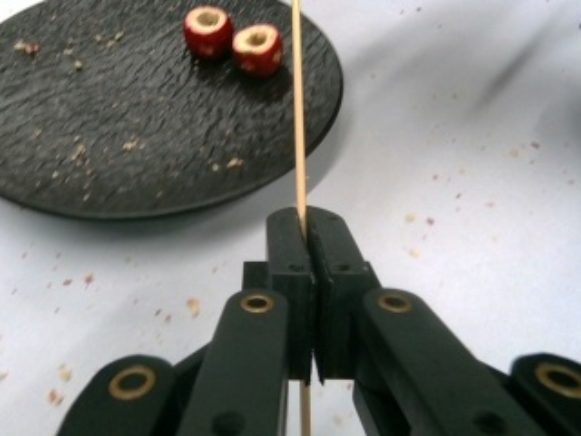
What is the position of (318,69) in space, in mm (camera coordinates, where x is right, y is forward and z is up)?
(15, 224, 83)

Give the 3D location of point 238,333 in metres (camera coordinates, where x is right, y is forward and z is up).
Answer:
(-0.009, 0.064, -0.019)

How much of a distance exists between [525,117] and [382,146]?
0.311ft

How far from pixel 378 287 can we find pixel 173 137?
15.1cm

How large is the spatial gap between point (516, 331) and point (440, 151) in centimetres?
10.0

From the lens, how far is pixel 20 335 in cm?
14.3

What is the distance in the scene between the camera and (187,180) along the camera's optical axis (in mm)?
173

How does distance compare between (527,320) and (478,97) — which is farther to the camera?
(478,97)

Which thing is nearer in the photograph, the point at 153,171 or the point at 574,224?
the point at 153,171

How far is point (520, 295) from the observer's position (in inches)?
6.82

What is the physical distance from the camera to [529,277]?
0.587ft

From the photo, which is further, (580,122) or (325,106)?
(580,122)

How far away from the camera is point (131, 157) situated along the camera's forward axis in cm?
18.5

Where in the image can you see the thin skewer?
(298, 108)

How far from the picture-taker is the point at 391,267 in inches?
6.92

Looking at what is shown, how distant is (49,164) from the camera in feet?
0.567

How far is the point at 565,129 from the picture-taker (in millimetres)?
240

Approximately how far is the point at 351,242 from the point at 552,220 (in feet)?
0.516
